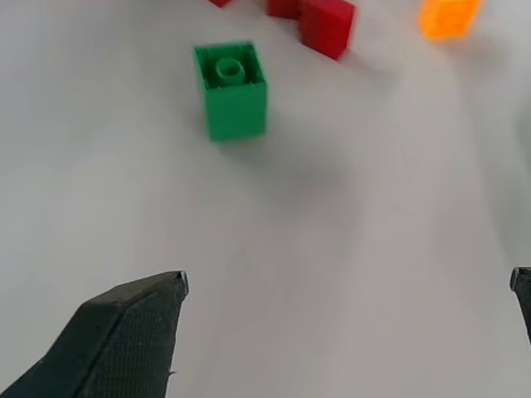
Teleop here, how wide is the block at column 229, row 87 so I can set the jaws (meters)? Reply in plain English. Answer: The width of the block at column 229, row 87 is 0.031 meters.
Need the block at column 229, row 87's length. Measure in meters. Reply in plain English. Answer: Lengthwise, the block at column 229, row 87 comes in at around 0.048 meters.
